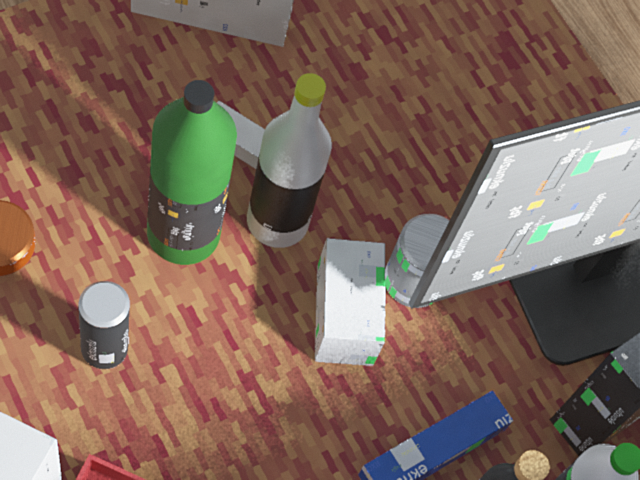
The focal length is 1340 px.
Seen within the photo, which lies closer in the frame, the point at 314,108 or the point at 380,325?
the point at 314,108

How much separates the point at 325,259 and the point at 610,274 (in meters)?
0.370

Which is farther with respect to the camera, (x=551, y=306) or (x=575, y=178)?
(x=551, y=306)

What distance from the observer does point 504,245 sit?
1.378 metres

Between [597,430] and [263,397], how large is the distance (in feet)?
1.229

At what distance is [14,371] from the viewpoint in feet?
4.911

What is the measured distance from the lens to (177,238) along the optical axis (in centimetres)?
152.1

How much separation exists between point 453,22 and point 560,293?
41.0cm

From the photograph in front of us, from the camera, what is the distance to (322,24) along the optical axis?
176.2cm

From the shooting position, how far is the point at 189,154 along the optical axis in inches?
53.75

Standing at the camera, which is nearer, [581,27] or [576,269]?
[576,269]

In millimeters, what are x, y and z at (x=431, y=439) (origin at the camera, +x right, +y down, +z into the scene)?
(124, 222, 1489)

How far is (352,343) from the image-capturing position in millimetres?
1499

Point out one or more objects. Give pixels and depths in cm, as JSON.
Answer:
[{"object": "can", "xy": [104, 324], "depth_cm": 139.5}]

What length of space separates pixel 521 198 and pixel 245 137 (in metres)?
0.468

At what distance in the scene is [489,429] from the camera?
1.504m

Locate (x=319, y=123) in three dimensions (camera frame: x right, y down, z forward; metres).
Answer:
(-0.001, -0.124, 1.423)

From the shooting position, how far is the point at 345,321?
1496 millimetres
